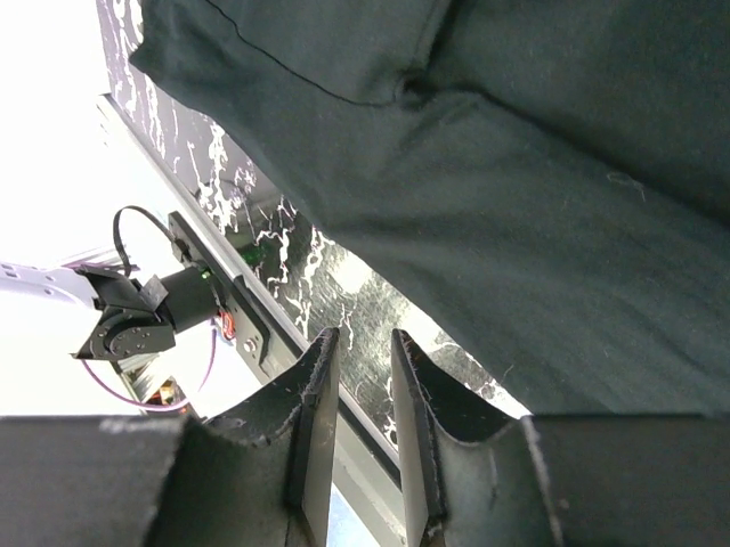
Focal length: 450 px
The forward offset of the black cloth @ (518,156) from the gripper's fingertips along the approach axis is 7.1cm.
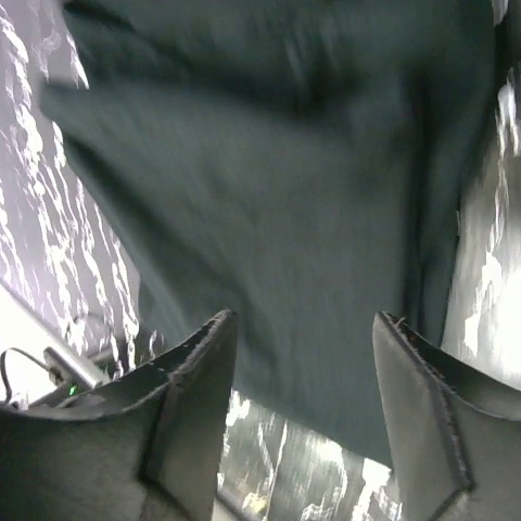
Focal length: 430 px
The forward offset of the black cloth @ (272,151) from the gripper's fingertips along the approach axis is 9.5cm.
